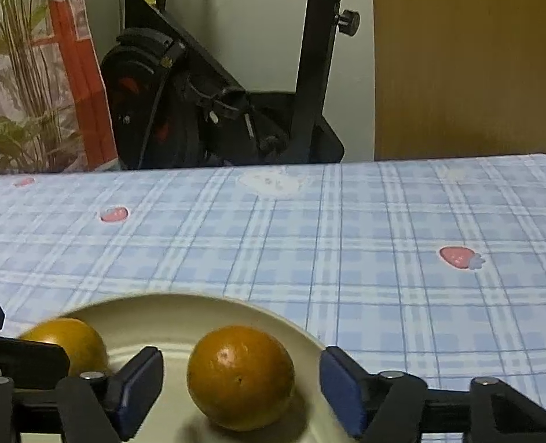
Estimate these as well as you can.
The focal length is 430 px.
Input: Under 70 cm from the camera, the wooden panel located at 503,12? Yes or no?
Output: Yes
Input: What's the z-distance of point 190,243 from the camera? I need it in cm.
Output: 30.3 cm
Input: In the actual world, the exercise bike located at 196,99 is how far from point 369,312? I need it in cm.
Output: 69.2 cm
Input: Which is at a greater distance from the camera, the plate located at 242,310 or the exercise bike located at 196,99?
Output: The exercise bike
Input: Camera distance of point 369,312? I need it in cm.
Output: 23.1 cm
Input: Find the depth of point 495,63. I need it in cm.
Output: 37.9 cm
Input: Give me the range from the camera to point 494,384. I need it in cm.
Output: 8.5 cm
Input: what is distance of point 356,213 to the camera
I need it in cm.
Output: 32.1 cm
